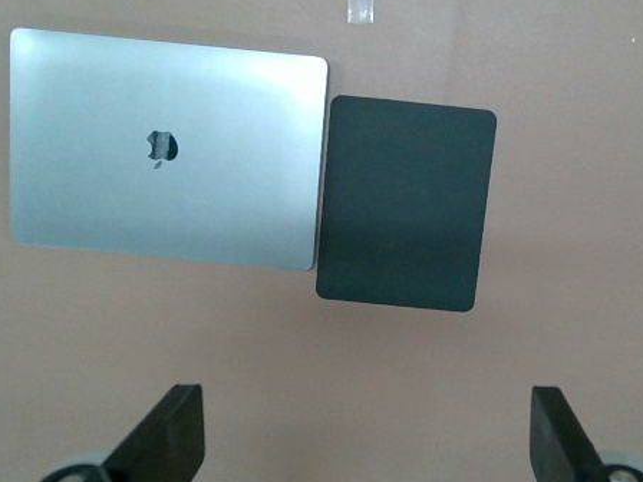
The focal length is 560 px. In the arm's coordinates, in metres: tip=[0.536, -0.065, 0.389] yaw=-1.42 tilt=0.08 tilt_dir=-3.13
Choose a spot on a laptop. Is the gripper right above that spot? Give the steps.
Laptop: pixel (168, 149)
Where the gripper would land: (397, 186)
Gap right in the picture ~ -0.220 m
Gap up in the picture ~ 0.043 m
Picture right, in the arm's axes = (cos(yaw), sin(yaw)) = (cos(-1.42), sin(-1.42)) = (0.150, -0.989)
Picture up, in the arm's axes = (-sin(yaw), cos(yaw)) = (0.989, 0.150)
Move = gap right * picture right + gap up * picture up = -0.220 * (0.150, -0.989) + 0.043 * (0.989, 0.150) = (0.010, 0.224) m
Goal = tip + move = (0.536, -0.065) + (0.010, 0.224) = (0.546, 0.159) m
Length of the move = sqrt(0.010**2 + 0.224**2) = 0.224 m
Lined up (within 0.02 m)? 0.224 >= 0.02, so no
